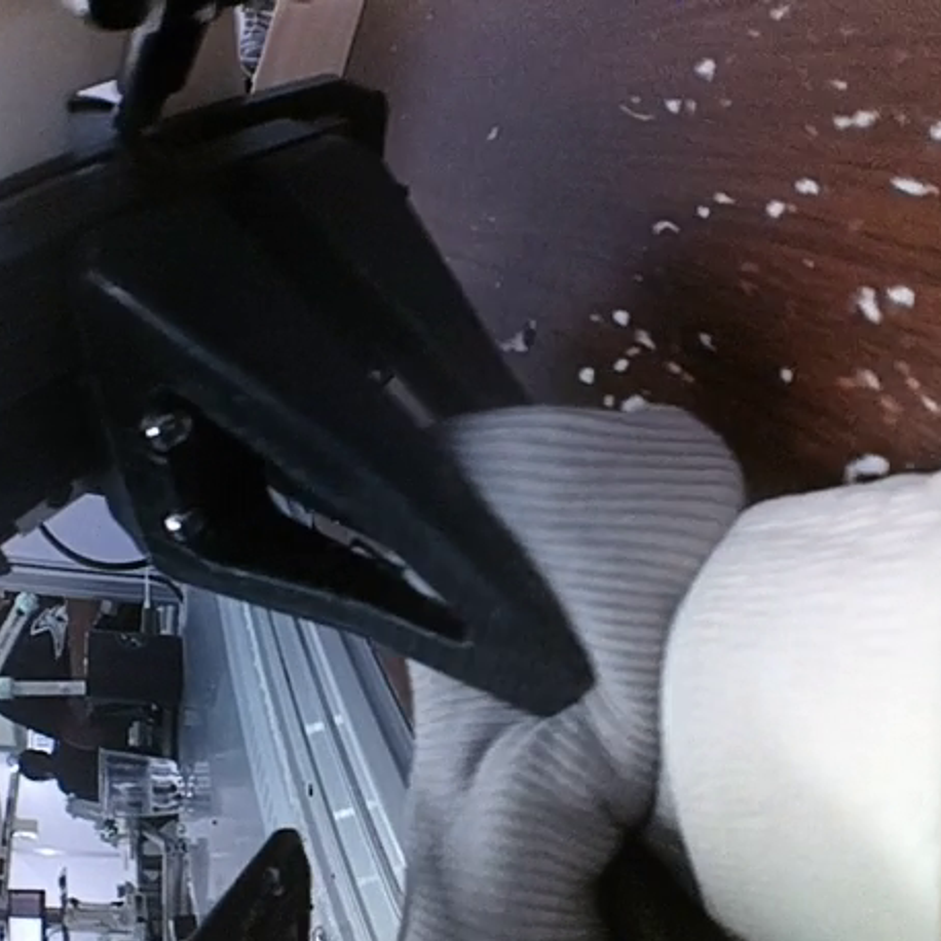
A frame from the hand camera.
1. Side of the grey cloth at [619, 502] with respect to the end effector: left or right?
right
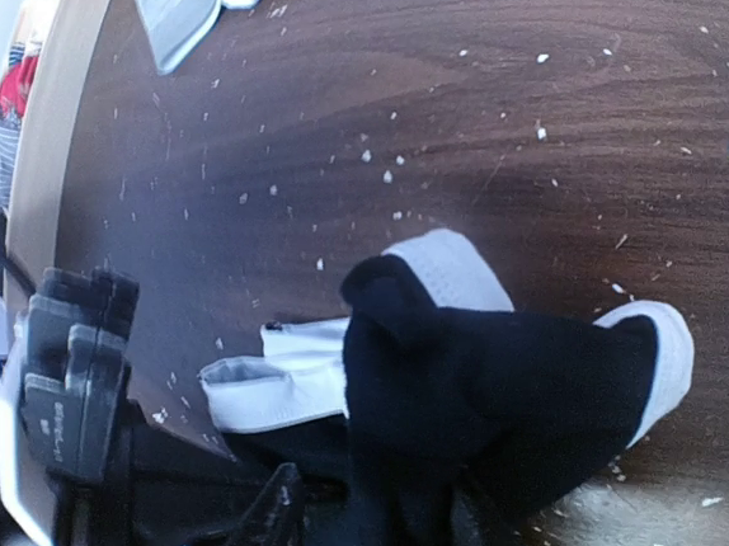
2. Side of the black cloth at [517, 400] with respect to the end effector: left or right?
right
